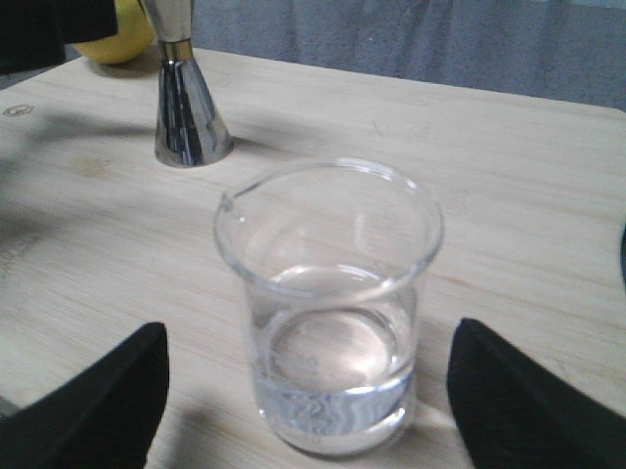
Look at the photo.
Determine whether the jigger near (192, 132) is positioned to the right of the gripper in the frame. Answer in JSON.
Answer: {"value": false}
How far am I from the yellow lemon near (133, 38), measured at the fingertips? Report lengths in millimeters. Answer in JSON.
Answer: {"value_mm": 287}
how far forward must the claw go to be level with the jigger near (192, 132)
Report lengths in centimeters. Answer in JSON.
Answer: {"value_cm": 13.6}
